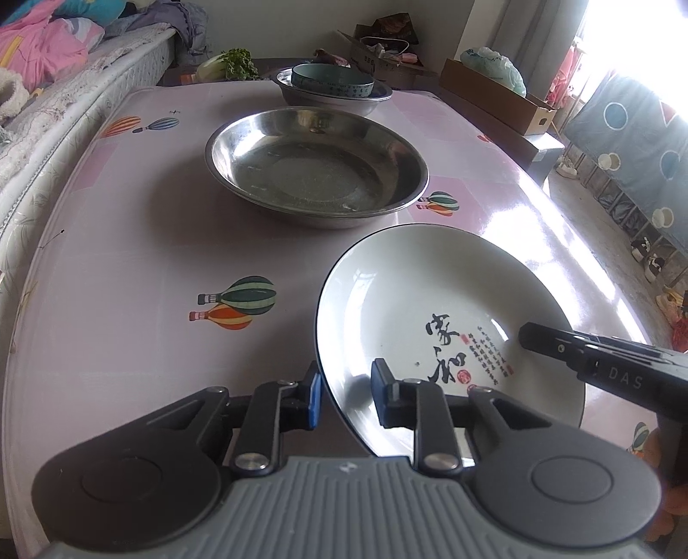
Query: So which is further, pixel x=439, y=204 or pixel x=245, y=54?
A) pixel x=439, y=204 B) pixel x=245, y=54
Result: B
Query: For this photo, is pixel x=256, y=91 or pixel x=506, y=230 closer to the camera?
A) pixel x=506, y=230 B) pixel x=256, y=91
Result: A
Query: From this vantage point, how far off is pixel x=196, y=247?
A) 5.1 cm B) 10.4 cm C) 21.6 cm
Result: C
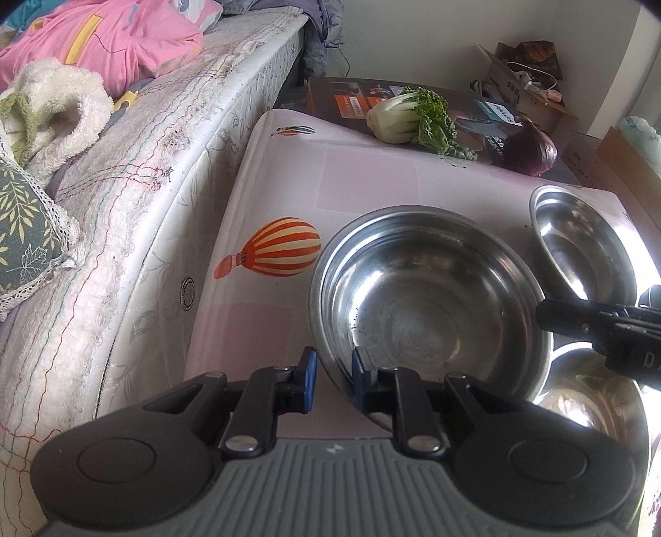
Query: So which is further, pixel x=492, y=283 or pixel x=186, y=195?
A) pixel x=492, y=283 B) pixel x=186, y=195
Result: B
Query: For this photo, is pixel x=153, y=242 or pixel x=149, y=186 closer to the camera?
A) pixel x=153, y=242 B) pixel x=149, y=186
Result: B
Query: From this vantage point, how far off is pixel x=134, y=331?
A) 24.3 cm B) 45.0 cm C) 83.3 cm D) 154.1 cm
Result: A
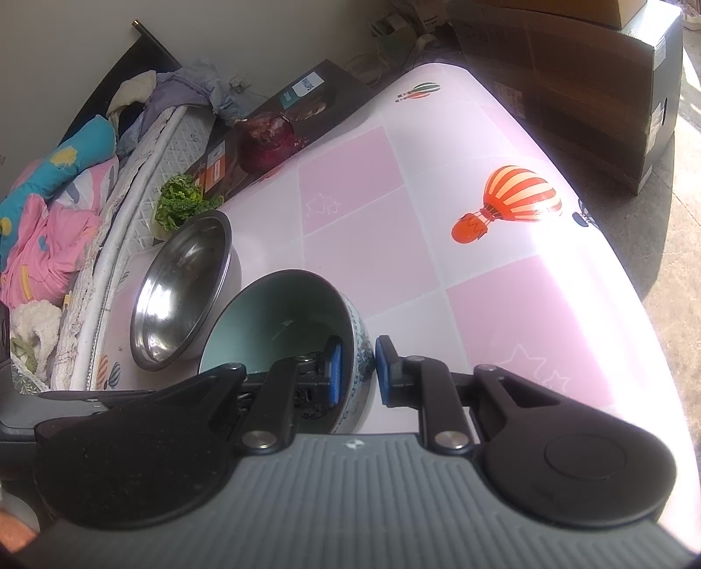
Query: So which is further, pixel x=602, y=103 or pixel x=216, y=372?
A) pixel x=602, y=103 B) pixel x=216, y=372
Result: A
Query: For this photo, is pixel x=256, y=317 or pixel x=594, y=112 closer to the camera?
A) pixel x=256, y=317 B) pixel x=594, y=112
Result: A
Query: From this vantage point, how far off is pixel x=366, y=378?
A) 13.1 cm B) 20.0 cm
Result: A
